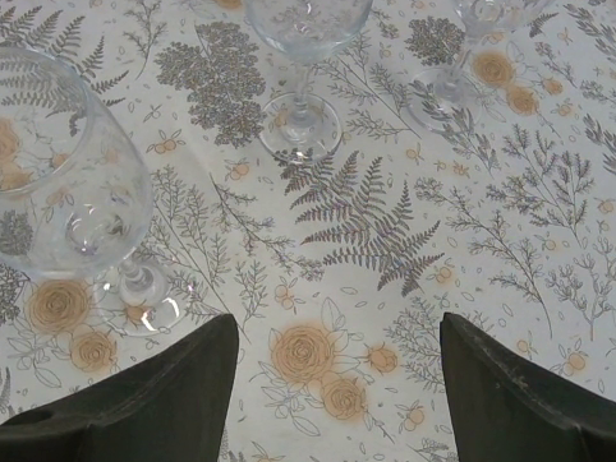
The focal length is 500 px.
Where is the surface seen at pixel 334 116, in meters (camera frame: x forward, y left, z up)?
(0.427, -0.022, 0.095)

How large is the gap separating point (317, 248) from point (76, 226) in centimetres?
20.3

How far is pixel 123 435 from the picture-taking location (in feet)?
0.242

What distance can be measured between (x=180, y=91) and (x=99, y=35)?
0.302 ft

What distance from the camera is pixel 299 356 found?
347mm

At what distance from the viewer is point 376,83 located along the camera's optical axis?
44.7 centimetres

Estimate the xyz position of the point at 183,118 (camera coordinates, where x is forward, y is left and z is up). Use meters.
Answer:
(0.421, 0.101, 0.091)

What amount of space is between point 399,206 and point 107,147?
246 millimetres

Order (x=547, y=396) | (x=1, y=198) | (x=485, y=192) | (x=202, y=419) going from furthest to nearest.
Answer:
1. (x=485, y=192)
2. (x=1, y=198)
3. (x=202, y=419)
4. (x=547, y=396)

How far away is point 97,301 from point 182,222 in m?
0.081

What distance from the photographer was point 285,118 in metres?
0.421

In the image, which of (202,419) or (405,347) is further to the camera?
(405,347)

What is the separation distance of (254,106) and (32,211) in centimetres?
26.8

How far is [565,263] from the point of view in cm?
38.6

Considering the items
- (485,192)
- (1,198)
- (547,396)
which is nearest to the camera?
(547,396)

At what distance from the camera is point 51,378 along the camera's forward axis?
1.096ft

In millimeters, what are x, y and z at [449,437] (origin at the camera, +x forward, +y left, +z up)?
(329, -96, -141)

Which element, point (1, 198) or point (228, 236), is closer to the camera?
point (1, 198)

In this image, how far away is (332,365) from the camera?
34.5cm

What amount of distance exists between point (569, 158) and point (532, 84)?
3.19 inches

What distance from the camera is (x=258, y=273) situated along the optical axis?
14.58 inches

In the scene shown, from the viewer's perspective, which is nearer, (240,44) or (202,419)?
(202,419)

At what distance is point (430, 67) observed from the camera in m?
0.459
